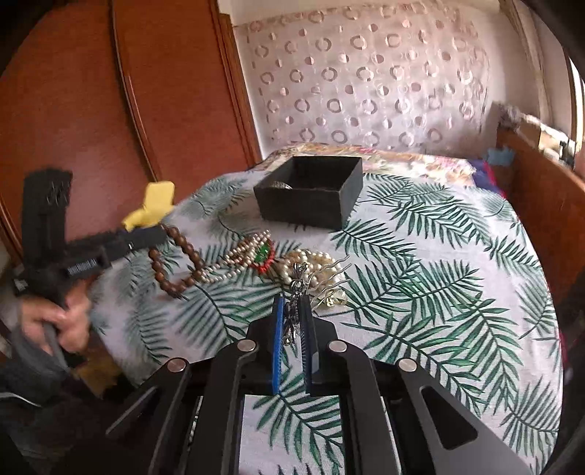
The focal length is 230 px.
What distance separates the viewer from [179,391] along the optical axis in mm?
55

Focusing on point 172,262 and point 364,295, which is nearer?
point 364,295

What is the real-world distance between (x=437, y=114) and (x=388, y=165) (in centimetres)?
105.7

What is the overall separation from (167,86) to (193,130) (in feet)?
0.978

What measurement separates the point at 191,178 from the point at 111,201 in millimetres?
452

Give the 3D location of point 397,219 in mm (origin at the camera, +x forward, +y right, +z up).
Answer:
(285, 146, 38)

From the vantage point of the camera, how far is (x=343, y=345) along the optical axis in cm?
7.8

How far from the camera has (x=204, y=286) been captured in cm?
25.5

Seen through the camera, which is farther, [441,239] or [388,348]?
[441,239]

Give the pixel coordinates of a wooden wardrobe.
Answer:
(110, 110)

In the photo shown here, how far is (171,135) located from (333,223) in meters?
0.995

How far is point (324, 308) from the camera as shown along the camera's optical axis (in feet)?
0.668

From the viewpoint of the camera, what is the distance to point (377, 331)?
0.567ft

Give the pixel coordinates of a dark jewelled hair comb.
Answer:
(295, 292)

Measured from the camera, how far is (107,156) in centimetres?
62.5

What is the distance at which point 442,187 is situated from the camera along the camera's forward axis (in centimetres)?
33.0

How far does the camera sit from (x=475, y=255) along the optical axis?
0.668 feet

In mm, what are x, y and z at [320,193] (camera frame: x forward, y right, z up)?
(262, 35, 63)

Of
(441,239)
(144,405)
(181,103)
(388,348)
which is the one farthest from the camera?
(181,103)
